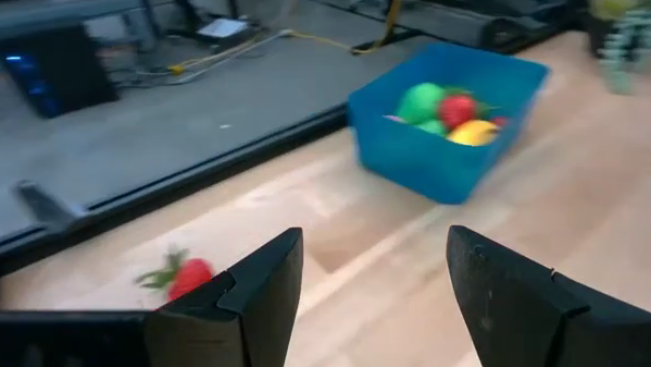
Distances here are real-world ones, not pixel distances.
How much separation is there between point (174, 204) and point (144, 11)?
2.94 m

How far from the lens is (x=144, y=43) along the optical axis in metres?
2.75

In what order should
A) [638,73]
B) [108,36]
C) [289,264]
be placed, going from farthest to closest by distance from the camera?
[108,36] → [638,73] → [289,264]

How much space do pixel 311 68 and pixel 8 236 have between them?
252.1 centimetres

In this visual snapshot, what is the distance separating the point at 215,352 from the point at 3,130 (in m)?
2.83

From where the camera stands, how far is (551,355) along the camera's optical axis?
2.17 inches

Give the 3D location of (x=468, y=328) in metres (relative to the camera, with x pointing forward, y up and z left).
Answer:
(0.082, -0.034, -0.034)

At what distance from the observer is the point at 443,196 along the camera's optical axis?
285mm

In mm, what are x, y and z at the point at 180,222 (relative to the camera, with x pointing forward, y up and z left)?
(288, -32, 117)

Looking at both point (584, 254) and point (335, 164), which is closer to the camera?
point (584, 254)

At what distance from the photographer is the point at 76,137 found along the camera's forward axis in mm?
2026

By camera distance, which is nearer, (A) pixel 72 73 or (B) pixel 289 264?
(B) pixel 289 264

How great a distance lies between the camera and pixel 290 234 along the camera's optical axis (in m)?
0.10

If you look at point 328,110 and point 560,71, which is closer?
point 328,110

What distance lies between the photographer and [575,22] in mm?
601

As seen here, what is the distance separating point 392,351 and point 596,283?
0.15 m

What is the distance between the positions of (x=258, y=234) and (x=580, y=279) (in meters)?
0.23

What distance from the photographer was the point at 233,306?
6.2 cm

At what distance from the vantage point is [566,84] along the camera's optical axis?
1.480ft

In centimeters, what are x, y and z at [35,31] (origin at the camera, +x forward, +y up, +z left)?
(206.1, 87.6, 166.9)

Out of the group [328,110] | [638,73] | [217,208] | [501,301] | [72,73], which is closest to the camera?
[501,301]

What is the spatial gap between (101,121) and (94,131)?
102 mm

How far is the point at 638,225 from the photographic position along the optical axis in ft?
0.86
